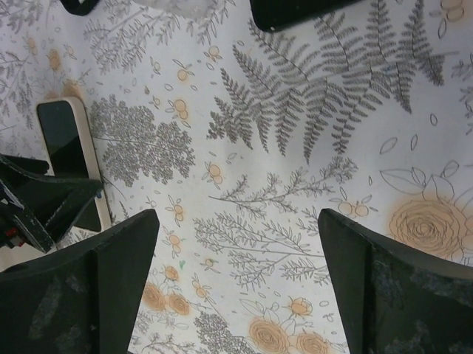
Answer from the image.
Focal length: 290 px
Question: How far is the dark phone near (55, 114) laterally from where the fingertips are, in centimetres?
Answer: About 19.0 cm left.

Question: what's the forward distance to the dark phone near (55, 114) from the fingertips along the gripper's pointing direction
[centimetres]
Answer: Close to 16.5 cm.

